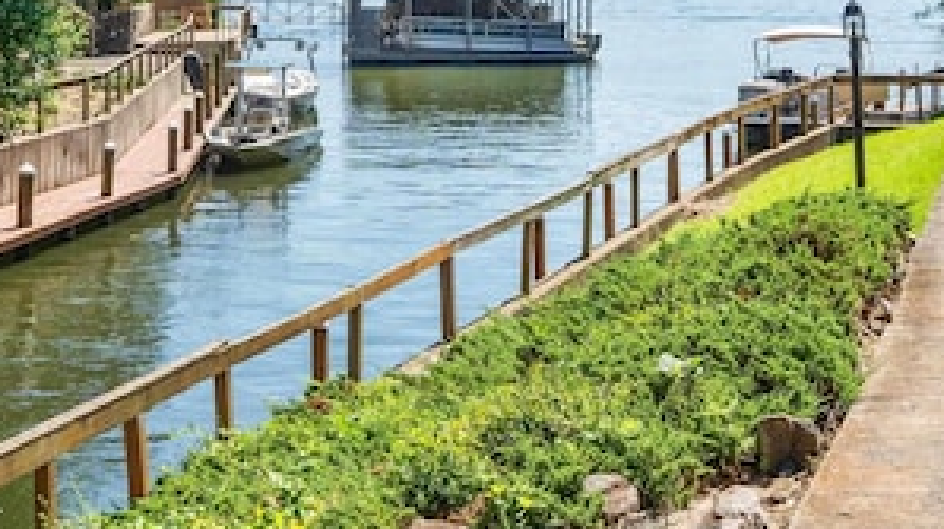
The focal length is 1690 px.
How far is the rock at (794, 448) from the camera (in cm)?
823.4
